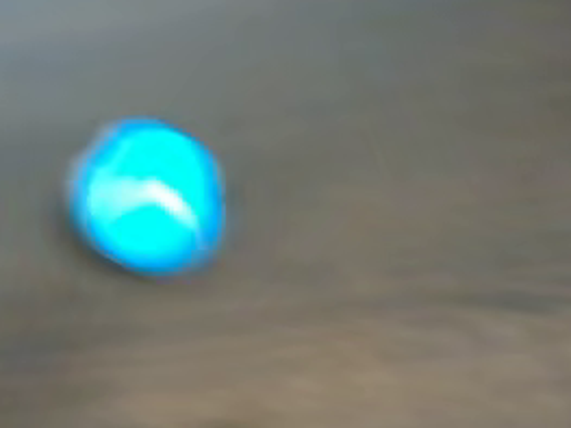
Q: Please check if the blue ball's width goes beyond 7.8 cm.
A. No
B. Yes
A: A.
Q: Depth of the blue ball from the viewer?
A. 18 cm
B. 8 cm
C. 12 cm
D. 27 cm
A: D.
